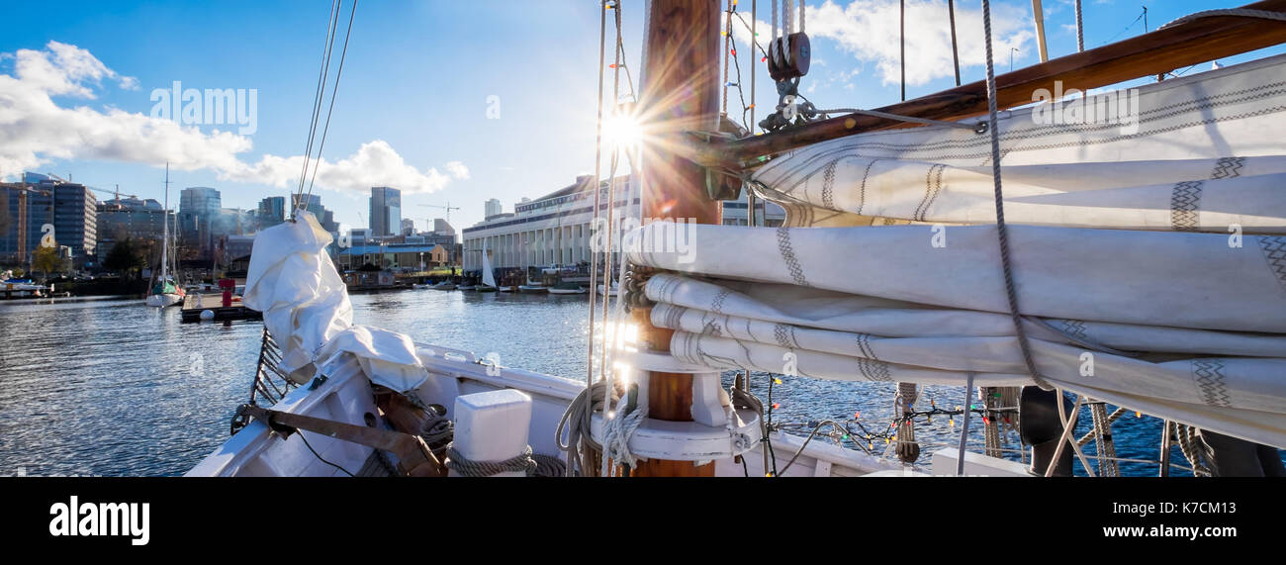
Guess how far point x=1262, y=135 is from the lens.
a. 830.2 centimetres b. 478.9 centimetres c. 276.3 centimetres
c
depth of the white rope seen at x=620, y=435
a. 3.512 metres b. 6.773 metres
a
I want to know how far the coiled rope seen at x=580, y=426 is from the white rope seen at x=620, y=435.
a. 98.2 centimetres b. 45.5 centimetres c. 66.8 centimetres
b
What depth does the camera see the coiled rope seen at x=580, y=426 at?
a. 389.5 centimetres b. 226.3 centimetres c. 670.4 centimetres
a
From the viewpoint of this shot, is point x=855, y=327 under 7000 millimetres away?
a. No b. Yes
b
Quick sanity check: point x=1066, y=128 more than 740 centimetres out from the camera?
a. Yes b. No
b
